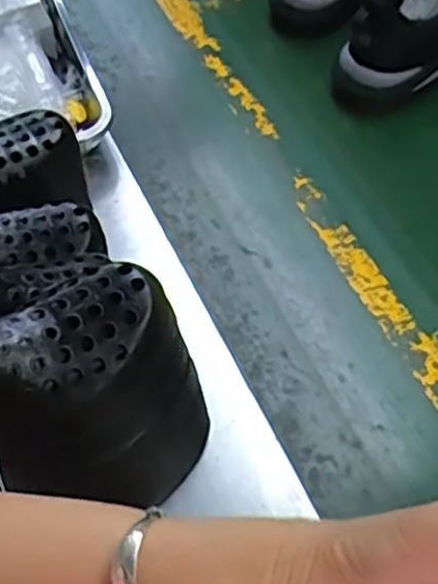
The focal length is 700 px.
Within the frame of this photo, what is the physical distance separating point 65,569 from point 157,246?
49.8cm

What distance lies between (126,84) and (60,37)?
9.6 centimetres

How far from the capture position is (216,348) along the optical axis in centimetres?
67.0

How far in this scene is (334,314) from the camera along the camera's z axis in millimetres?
710

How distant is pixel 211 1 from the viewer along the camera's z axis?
0.974 meters

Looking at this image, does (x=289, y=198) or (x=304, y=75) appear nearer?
(x=289, y=198)

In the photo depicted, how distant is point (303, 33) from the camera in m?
0.942

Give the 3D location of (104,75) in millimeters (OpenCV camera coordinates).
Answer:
(-143, -266, 892)

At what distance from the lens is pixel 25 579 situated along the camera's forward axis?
0.274 metres

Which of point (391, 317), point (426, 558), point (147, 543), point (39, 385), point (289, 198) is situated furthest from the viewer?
point (289, 198)

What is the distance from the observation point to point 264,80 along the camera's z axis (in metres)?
0.892

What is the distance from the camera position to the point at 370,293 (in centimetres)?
72.1

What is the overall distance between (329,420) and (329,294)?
14.1 cm

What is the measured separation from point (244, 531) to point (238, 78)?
0.725 m

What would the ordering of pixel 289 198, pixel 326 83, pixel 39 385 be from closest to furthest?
pixel 39 385
pixel 289 198
pixel 326 83

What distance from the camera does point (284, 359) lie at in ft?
2.231

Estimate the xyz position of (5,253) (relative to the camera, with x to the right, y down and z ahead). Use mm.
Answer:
(-180, -32, 588)

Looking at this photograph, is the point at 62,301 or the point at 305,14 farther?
the point at 305,14

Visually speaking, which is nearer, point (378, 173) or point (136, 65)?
point (378, 173)

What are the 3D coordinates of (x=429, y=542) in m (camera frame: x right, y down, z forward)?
(0.067, 0.080, 0.221)

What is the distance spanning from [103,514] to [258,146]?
2.013 ft

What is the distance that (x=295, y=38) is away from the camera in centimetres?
94.9

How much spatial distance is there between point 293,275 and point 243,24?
1.341 feet
